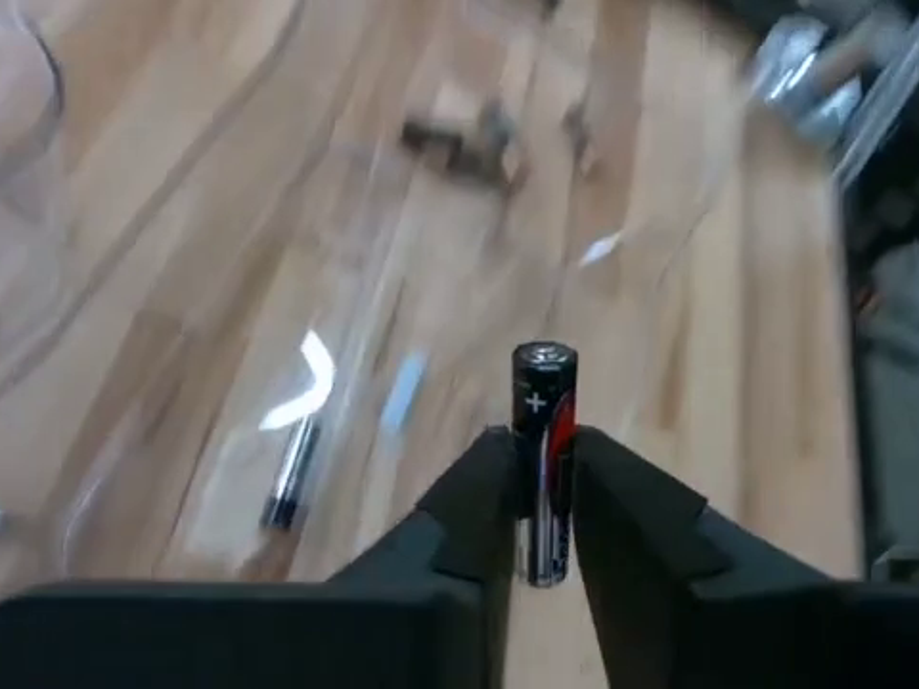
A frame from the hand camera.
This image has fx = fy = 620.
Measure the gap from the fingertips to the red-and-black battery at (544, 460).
0.7 centimeters from the fingertips.
